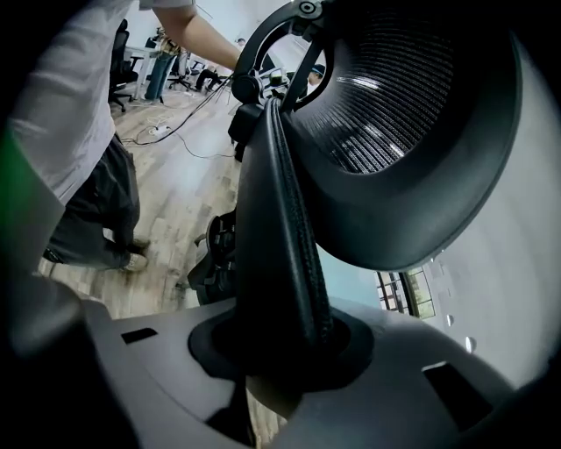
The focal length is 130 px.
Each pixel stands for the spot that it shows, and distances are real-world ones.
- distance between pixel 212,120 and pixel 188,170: 149 cm
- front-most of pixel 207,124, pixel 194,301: pixel 194,301
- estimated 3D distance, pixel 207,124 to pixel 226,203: 168 cm
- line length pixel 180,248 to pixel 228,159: 142 cm
